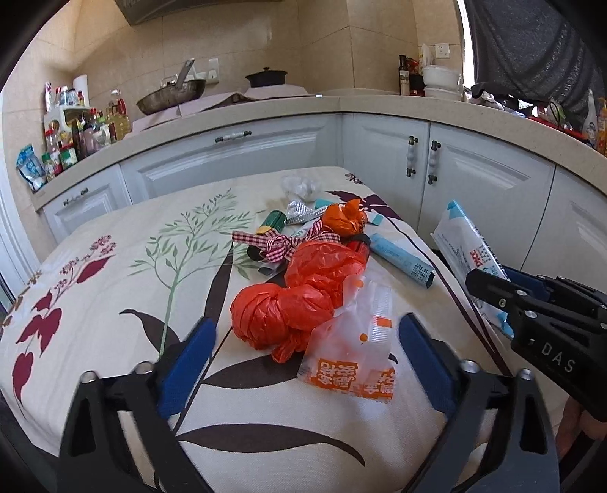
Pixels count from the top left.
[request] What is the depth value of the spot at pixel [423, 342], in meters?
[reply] ~0.085 meters
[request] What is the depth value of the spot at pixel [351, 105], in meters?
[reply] ~0.677 meters
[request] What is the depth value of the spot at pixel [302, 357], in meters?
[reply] ~0.141 meters
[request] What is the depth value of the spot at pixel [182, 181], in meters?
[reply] ~0.652 meters
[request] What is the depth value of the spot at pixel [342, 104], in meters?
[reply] ~0.715 meters
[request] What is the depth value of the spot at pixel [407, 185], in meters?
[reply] ~0.626 meters
